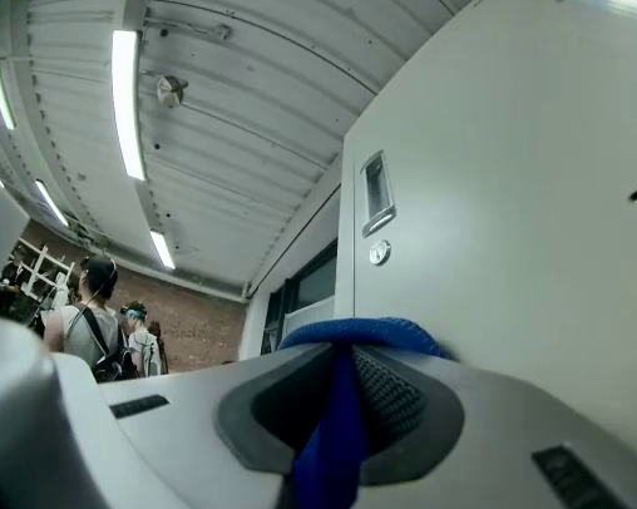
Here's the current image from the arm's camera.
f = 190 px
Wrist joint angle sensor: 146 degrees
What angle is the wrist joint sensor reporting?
146 degrees
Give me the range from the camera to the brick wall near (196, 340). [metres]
3.72
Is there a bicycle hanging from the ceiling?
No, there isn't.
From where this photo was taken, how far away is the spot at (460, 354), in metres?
0.06
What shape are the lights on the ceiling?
They are long, narrow rectangles.
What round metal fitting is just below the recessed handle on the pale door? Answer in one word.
Lock
